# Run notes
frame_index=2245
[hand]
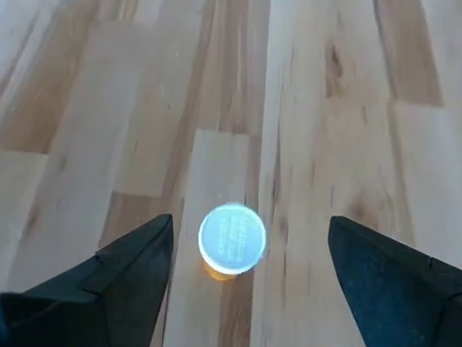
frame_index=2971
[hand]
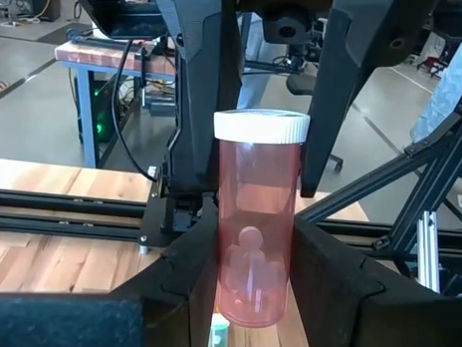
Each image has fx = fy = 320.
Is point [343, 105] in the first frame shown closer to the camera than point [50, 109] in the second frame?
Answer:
yes
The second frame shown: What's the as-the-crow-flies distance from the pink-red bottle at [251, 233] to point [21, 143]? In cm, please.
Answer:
255.1
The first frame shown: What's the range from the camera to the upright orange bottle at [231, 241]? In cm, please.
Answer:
12.5
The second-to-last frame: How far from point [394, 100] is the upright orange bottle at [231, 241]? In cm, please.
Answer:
18.0
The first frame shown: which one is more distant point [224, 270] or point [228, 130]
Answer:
point [228, 130]
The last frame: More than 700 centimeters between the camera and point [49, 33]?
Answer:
no
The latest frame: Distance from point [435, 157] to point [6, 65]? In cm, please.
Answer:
398.5
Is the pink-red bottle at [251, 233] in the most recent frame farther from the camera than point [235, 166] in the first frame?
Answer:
no
